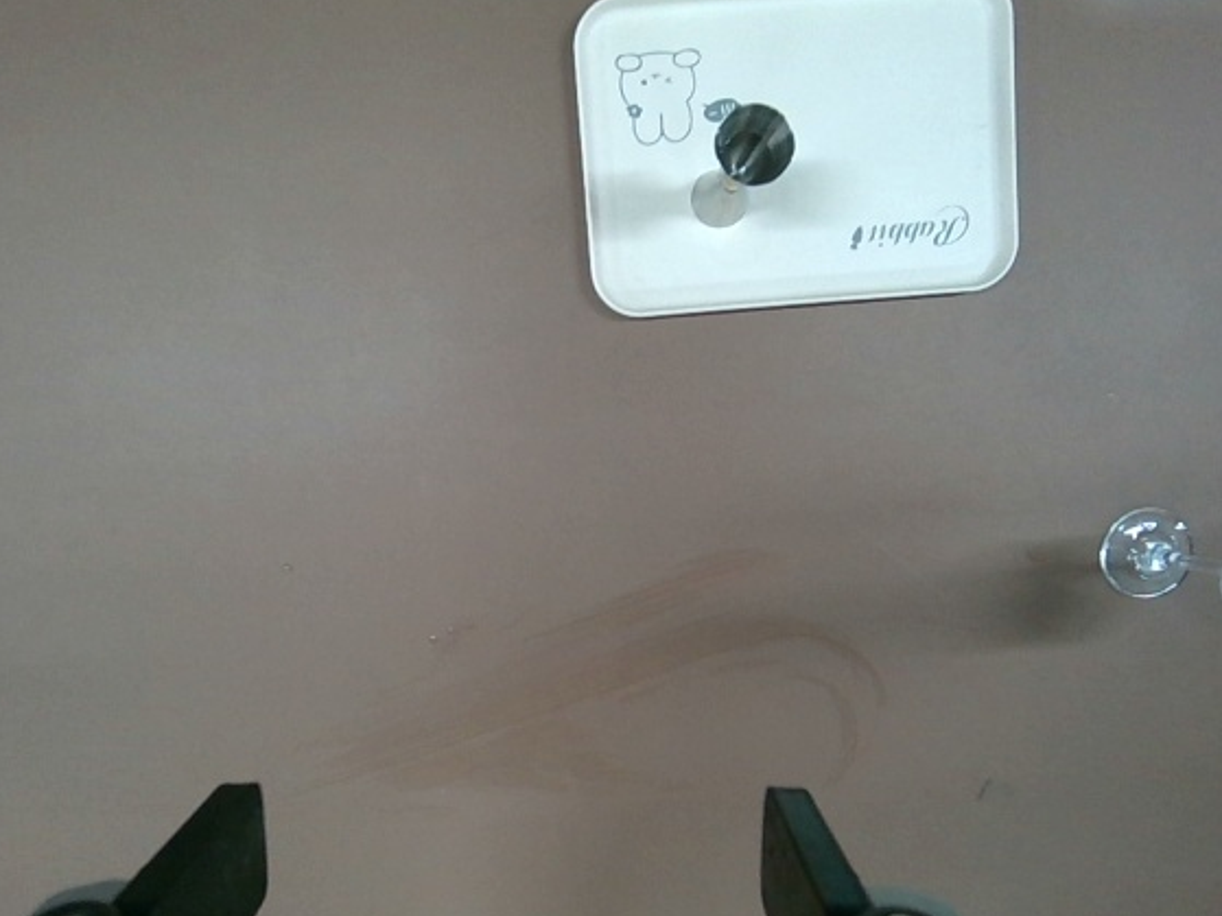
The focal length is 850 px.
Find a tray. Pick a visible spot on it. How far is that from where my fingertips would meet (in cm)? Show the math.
Where the fingertips would meet: at (513, 839), depth ~ 16.4 cm
Tray: at (888, 106), depth ~ 60.0 cm
Ahead = object depth - fingertip depth = 60.0 - 16.4 = 43.6 cm
Right of the fingertips ~ 24.0 cm
Down from the fingertips ~ -35.7 cm
Total distance = sqrt(ahead**2 + right**2 + down**2) = sqrt(43.6**2 + 24.0**2 + (-35.7)**2) = 61.2 cm
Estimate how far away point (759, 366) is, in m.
0.622
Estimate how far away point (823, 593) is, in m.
0.642
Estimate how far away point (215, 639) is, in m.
0.641
